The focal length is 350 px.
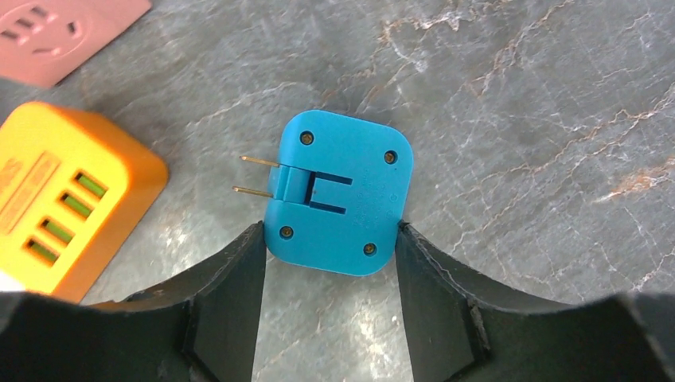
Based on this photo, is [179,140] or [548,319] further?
[179,140]

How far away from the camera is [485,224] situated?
169 mm

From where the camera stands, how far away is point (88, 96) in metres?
0.153

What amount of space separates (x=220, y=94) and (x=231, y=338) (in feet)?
0.357

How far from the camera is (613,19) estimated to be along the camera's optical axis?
0.539 ft

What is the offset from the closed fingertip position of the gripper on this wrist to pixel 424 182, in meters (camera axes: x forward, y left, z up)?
(0.016, -0.044, 0.021)

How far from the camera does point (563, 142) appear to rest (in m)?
0.168

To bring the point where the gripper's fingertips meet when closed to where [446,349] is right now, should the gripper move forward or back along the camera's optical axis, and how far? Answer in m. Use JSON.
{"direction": "back", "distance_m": 0.071}

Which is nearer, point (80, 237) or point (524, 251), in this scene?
point (80, 237)

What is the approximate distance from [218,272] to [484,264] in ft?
0.435

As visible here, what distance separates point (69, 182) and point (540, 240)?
208 mm

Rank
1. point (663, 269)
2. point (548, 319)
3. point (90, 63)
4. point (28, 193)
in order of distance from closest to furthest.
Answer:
point (548, 319)
point (28, 193)
point (90, 63)
point (663, 269)

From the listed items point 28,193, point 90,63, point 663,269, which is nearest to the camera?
point 28,193

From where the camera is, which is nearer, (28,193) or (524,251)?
(28,193)

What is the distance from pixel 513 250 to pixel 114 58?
0.208 m

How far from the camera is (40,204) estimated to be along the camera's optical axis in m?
0.125

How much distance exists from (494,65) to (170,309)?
0.167 m

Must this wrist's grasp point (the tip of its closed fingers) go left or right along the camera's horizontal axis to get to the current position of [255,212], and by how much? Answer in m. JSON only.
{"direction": "left", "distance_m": 0.036}

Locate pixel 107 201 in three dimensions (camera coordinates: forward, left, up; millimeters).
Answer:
(126, 84, -4)

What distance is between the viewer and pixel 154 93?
0.507 ft

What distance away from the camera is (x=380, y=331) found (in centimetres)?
17.0

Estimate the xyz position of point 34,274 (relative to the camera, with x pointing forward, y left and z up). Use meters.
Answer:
(0.127, 0.112, -0.031)

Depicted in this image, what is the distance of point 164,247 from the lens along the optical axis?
0.160 meters

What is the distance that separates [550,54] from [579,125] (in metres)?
0.038

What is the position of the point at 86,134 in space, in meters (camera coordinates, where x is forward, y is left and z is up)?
(0.124, 0.091, 0.021)

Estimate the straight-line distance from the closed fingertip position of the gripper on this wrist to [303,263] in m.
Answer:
0.019

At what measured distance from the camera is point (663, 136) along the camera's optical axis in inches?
6.72
